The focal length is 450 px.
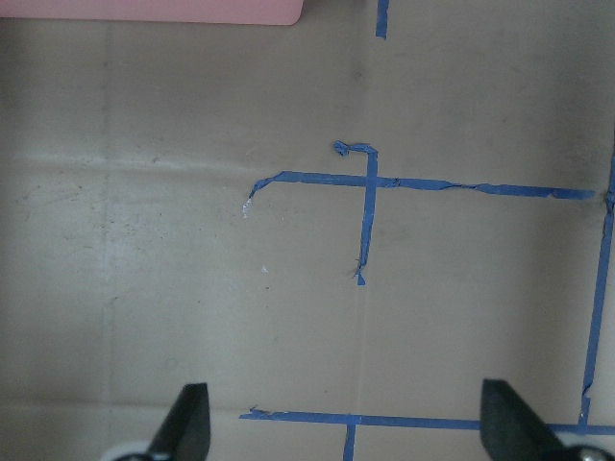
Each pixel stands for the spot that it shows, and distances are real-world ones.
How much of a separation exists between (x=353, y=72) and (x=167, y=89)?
0.17 metres

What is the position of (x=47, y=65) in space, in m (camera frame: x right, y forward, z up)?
(-0.244, 0.414, 0.153)

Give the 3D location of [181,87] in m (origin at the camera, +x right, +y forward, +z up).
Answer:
(-0.120, 0.418, 0.134)

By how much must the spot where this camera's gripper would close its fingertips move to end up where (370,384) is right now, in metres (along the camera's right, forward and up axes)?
(0.049, 0.289, -0.097)

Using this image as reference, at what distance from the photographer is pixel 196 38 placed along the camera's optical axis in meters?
0.41

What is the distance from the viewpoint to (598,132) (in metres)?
0.43

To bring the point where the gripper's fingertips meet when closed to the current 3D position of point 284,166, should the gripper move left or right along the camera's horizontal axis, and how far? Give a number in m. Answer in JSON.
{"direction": "left", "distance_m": 0.035}

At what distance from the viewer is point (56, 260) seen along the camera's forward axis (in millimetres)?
431

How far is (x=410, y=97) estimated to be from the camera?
16.64 inches

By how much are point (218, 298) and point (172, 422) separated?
323mm

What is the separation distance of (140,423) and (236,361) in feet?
0.38

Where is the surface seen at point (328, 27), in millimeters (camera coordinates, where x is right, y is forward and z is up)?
(17, 415, 189)

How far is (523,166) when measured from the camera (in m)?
0.43

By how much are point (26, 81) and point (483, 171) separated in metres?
0.44

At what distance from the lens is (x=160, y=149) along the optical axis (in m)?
0.42

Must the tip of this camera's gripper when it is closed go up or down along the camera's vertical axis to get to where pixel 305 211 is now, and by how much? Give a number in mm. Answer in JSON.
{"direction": "up", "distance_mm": 76}

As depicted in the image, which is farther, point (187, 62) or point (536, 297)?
point (536, 297)

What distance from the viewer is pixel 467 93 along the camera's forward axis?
16.67 inches

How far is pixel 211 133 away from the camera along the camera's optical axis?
1.386 feet

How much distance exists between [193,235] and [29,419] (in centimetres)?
25.2

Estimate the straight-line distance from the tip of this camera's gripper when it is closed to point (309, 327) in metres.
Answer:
0.28

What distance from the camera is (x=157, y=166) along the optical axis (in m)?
0.42

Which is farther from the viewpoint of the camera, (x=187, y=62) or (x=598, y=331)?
(x=598, y=331)

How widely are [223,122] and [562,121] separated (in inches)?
12.76
